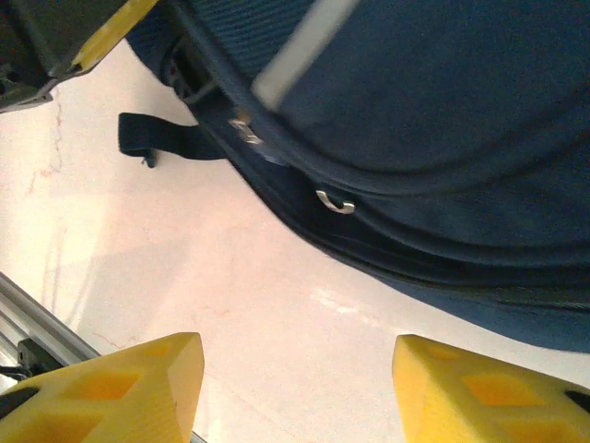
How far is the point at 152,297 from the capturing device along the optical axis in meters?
0.276

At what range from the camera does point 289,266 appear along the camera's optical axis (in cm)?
20.5

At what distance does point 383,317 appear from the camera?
0.588 feet

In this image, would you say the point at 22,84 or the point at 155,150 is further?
the point at 155,150

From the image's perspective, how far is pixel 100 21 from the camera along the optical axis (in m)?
0.100

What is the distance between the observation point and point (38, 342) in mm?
396

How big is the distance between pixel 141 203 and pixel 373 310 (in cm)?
18.4

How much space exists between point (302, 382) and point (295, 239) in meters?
0.085

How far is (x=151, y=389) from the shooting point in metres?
0.065

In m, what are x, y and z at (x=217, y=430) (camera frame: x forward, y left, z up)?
(0.258, 0.055, -0.150)

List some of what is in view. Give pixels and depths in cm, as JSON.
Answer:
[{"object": "black strap", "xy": [156, 138], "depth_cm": 22.6}]

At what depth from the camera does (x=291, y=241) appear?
0.202m

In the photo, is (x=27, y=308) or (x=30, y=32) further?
(x=27, y=308)

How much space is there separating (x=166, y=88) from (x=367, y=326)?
0.635 ft

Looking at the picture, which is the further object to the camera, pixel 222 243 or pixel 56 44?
pixel 222 243

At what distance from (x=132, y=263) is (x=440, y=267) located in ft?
0.780

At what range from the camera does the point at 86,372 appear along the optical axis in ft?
0.230

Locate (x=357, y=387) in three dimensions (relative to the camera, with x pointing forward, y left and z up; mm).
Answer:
(193, -34, -88)
